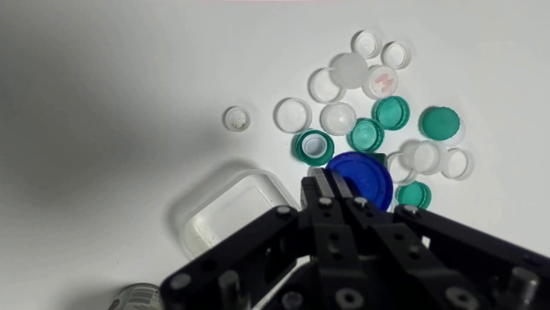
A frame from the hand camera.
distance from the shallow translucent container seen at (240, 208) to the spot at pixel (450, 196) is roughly 10.4 in
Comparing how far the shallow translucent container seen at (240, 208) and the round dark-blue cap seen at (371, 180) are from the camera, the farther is the shallow translucent container.
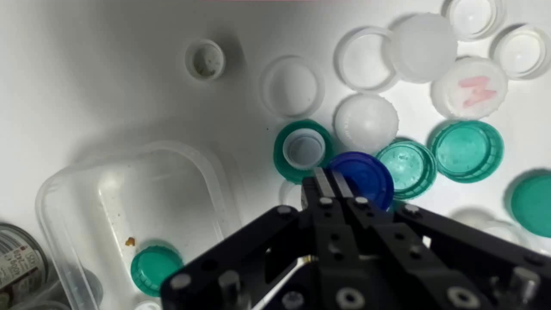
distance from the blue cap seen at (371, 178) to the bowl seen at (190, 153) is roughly 5.1 in
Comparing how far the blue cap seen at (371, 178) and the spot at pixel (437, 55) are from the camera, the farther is the spot at pixel (437, 55).
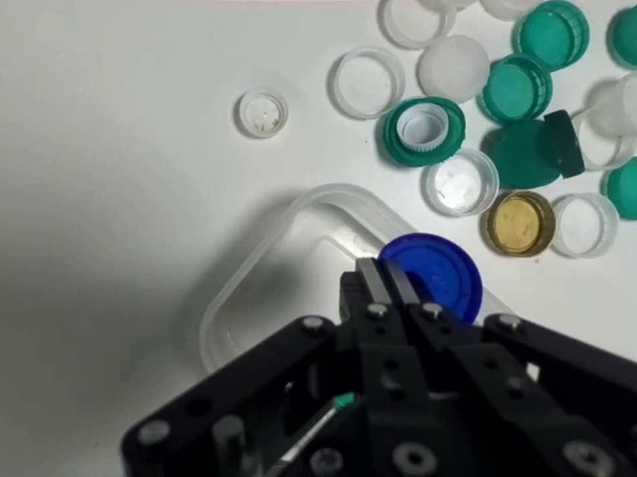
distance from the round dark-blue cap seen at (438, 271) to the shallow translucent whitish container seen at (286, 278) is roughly 4.6 in
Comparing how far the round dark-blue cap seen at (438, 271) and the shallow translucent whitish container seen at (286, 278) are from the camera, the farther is the shallow translucent whitish container.
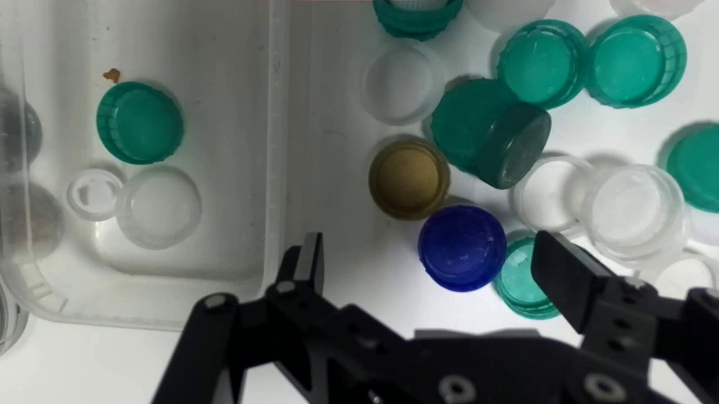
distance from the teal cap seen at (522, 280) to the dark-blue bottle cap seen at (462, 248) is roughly 1.5 in
